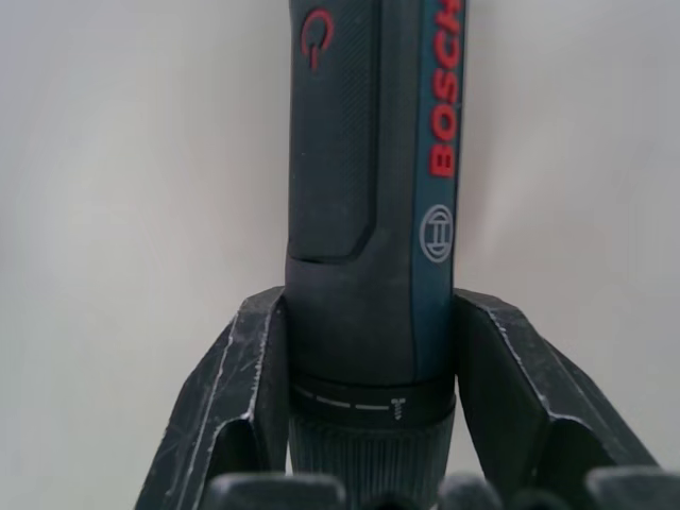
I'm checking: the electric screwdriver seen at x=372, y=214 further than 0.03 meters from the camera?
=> Yes.
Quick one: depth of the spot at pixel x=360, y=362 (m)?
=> Roughly 0.077 meters.
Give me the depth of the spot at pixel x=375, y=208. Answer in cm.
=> Roughly 7.2 centimeters.
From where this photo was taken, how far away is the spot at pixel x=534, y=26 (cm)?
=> Roughly 8.8 centimeters.
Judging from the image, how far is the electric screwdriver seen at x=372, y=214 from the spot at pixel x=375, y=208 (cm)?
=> Roughly 0.1 centimeters.
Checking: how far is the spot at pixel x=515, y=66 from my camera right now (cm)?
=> Roughly 8.9 centimeters.
